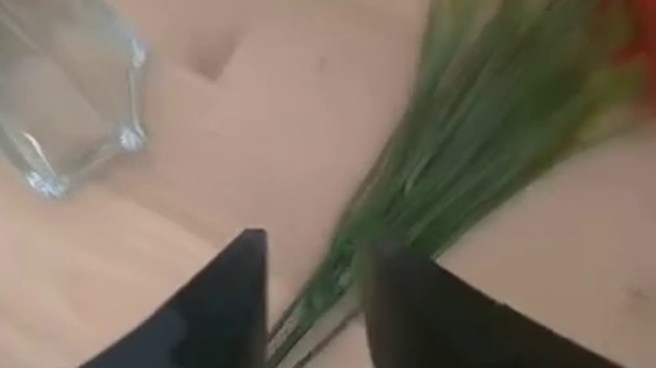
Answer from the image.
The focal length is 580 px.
Would the hand remain short of the spot near column 480, row 107 following a 1in forward move along its axis? Yes or no? Yes
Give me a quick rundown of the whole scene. A bunch of green stems lies diagonally across a light tan surface, with something red at the upper right edge. A clear container is partly in view at the top left. Two dark gripper fingers reach in from the bottom, around the lower part of the stems.
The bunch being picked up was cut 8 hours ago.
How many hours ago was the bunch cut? It was cut 8 hours ago.
Is the spot near column 480, row 107 within 1in of the gripper's line of approach? Yes or no? No
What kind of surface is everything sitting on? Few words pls A light tan, flat surface
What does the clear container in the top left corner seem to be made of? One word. Glass
